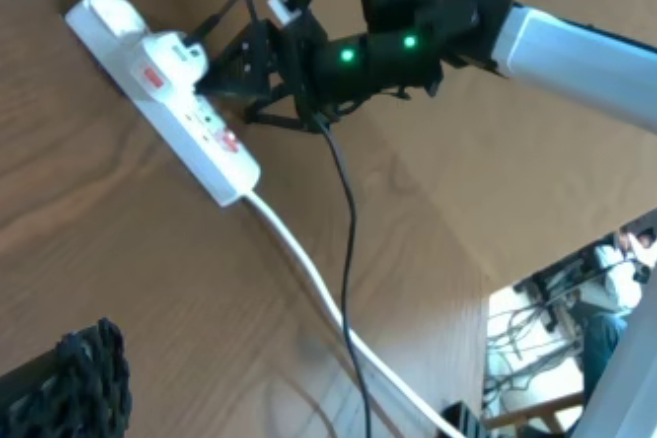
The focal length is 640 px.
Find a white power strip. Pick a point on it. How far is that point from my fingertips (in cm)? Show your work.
Where the fingertips would meet: pixel (412, 375), depth ~ 9.5 cm
White power strip: pixel (105, 20), depth ~ 51.9 cm
Ahead = object depth - fingertip depth = 51.9 - 9.5 = 42.4 cm
Right of the fingertips ~ -25.4 cm
Down from the fingertips ~ -13.8 cm
Distance = sqrt(ahead**2 + right**2 + down**2) = sqrt(42.4**2 + (-25.4)**2 + (-13.8)**2) = 51.3 cm
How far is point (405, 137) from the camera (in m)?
0.990
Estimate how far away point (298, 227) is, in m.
0.652
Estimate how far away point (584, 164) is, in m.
0.952
